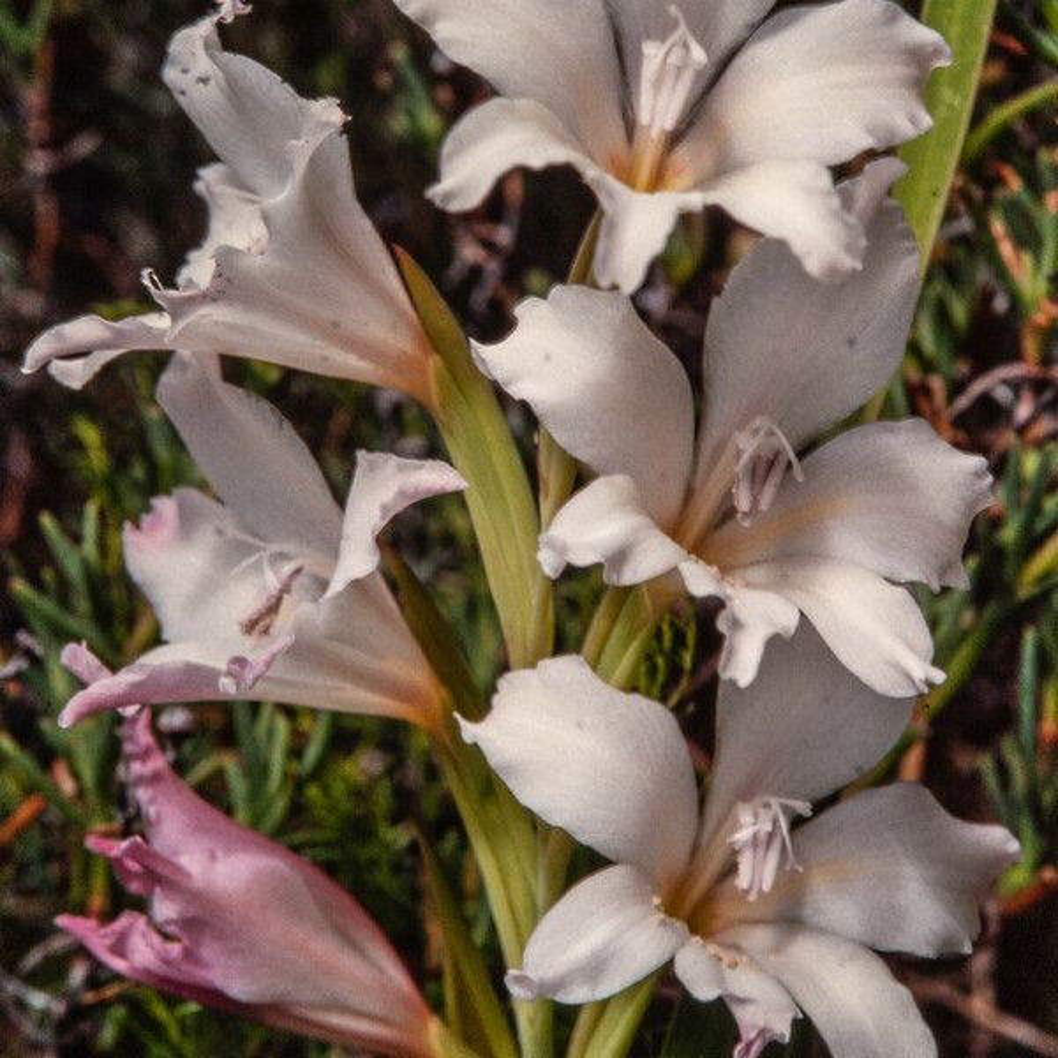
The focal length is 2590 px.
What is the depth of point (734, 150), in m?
0.287
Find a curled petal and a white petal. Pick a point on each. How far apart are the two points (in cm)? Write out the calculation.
Curled petal: pixel (893, 873), depth: about 29.6 cm
White petal: pixel (812, 328), depth: about 28.9 cm
Difference across the image: about 6.3 cm
Depth difference = 29.6 - 28.9 = 0.7 cm
Total distance = sqrt(difference across the image^2 + depth difference^2) = sqrt(6.3^2 + 0.7^2) = 6.3 cm
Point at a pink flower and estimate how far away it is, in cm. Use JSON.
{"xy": [247, 921], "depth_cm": 30.6}
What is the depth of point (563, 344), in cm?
27.8
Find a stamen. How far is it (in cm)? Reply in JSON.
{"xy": [760, 468], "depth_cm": 29.0}
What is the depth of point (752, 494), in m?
0.289
